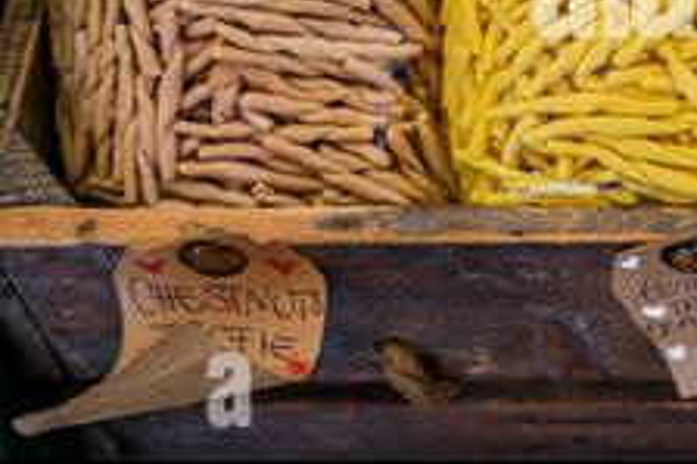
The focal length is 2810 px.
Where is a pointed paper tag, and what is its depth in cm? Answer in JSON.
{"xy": [200, 328], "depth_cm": 80.0}
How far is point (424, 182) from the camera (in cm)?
80.7
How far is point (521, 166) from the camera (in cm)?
78.4
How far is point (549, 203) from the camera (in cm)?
78.1
